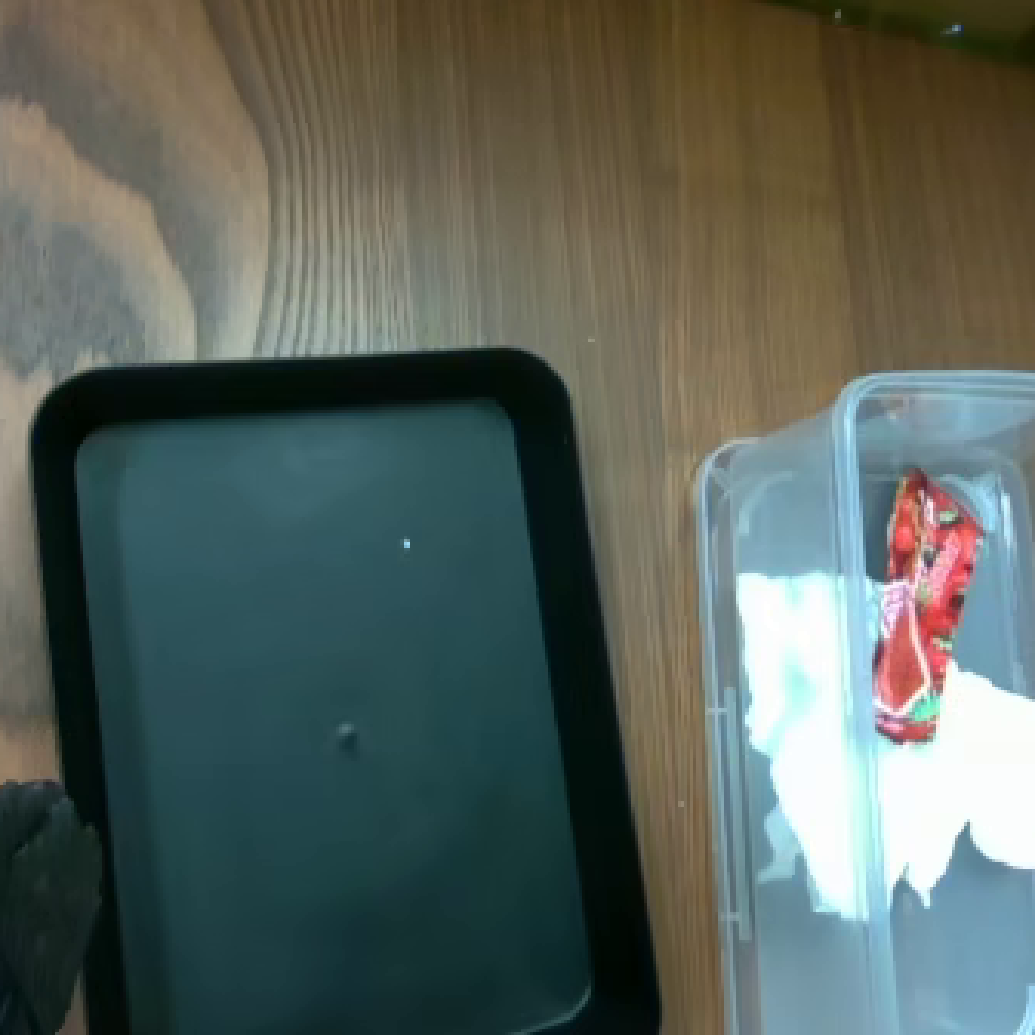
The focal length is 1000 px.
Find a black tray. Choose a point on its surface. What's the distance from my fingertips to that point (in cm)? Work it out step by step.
Where the fingertips would meet: at (561, 835), depth ≈ 9.5 cm
Black tray: at (334, 669), depth ≈ 37.4 cm
Ahead = object depth - fingertip depth = 37.4 - 9.5 = 27.9 cm
Right of the fingertips ≈ -8.8 cm
Down from the fingertips ≈ 3.7 cm
Straight-line distance = √(ahead² + right² + down²) = √(27.9² + (-8.8)² + 3.7²) = 29.5 cm
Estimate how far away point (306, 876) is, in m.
0.359
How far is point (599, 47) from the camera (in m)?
0.460
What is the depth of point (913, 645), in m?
0.439
